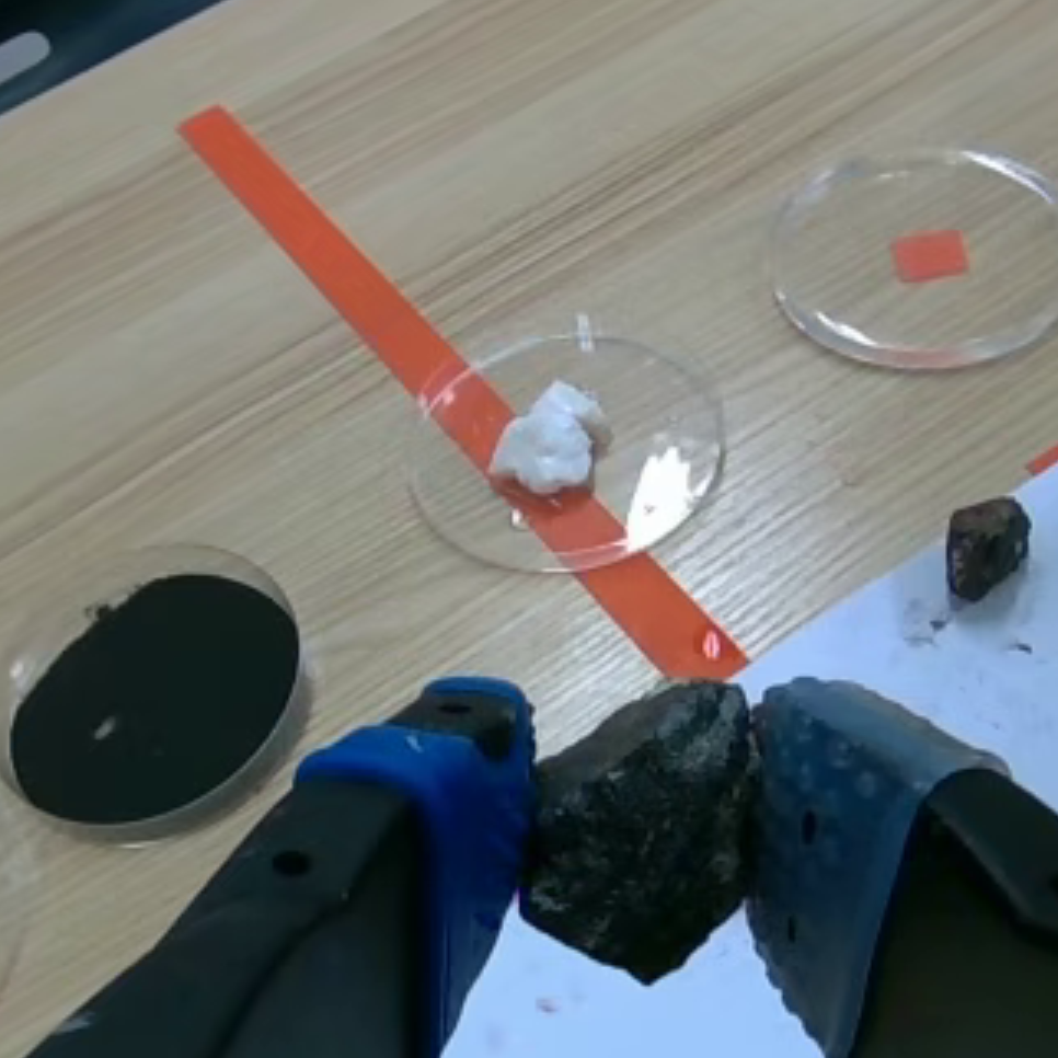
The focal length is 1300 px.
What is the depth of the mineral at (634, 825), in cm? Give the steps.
True size ~ 2.2 cm
Edges: (538, 813), (753, 841)
Apparent size = sqrt((753 - 538)**2 + (841 - 813)**2) = 217 px
Depth = focal length * true size / apparent size = 1300 * 2.2 / 217 = 13.2 cm
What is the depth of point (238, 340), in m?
0.414
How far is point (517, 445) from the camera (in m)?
0.357
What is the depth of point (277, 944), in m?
0.088
